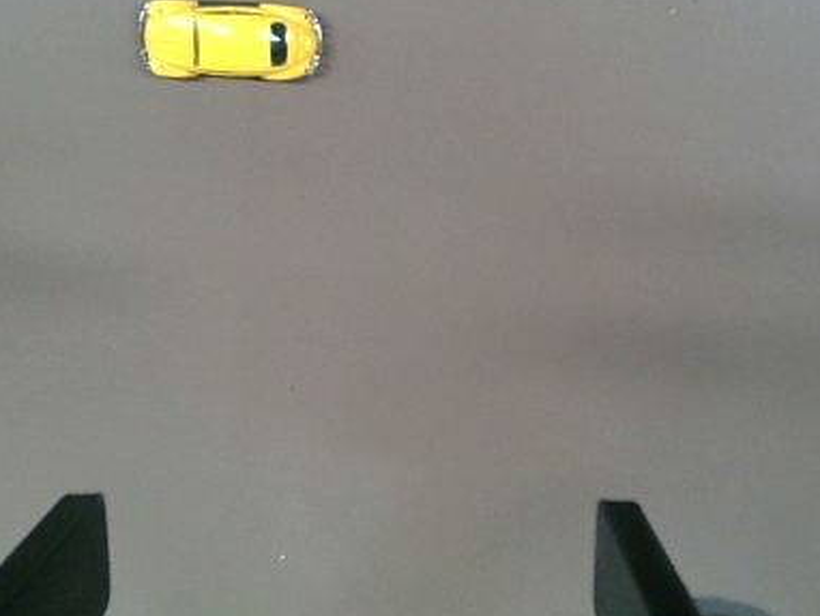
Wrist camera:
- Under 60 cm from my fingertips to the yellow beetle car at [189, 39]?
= yes
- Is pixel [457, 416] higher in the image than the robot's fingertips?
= yes
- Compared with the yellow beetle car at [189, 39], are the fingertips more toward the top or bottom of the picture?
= bottom
